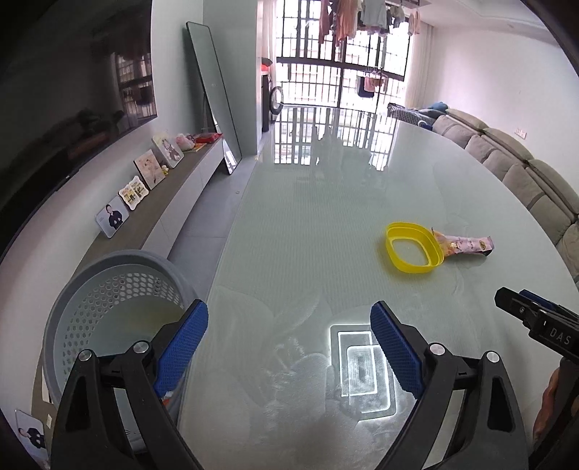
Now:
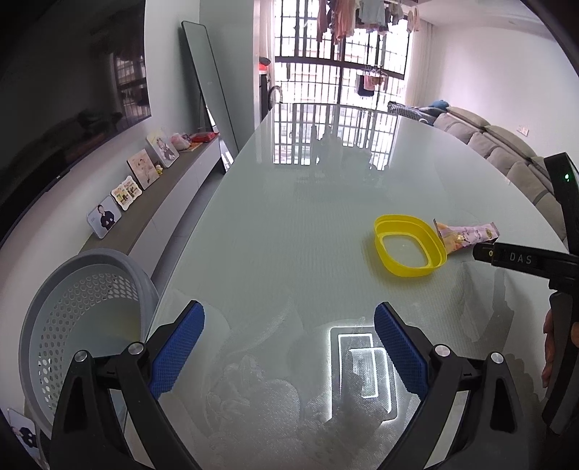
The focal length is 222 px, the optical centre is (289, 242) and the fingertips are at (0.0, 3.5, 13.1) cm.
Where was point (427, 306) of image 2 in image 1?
[428, 299]
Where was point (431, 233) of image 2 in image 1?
[432, 238]
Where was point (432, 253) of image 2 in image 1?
[431, 255]
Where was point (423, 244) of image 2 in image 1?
[425, 247]
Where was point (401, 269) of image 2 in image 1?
[406, 266]
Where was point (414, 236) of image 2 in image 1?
[417, 240]
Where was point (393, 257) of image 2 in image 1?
[399, 256]
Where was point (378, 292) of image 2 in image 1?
[385, 285]
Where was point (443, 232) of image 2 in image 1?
[438, 239]
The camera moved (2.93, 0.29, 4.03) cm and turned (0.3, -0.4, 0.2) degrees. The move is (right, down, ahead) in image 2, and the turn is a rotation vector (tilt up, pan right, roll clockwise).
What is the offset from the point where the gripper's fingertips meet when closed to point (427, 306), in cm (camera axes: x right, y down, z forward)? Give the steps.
Match in image 1: (428, 299)
Lens distortion: too large to triangulate
Estimated depth ≈ 15.8 cm
Right of the camera ≈ 11.8 cm
Down from the camera ≈ 5.5 cm
Offset = (right, down, depth) − fingertips = (11.8, 5.5, 15.8) − (0.0, 3.5, 13.1) = (11.8, 2.0, 2.7) cm
Between the fingers? no
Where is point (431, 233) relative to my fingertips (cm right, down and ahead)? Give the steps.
Match in image 1: (432, 238)
Lens distortion: too large to triangulate
Estimated depth ≈ 19.3 cm
Right of the camera ≈ 14.5 cm
Down from the camera ≈ -1.0 cm
Offset = (right, down, depth) − fingertips = (14.5, -1.0, 19.3) − (0.0, 3.5, 13.1) = (14.5, -4.5, 6.2) cm
Between the fingers? no
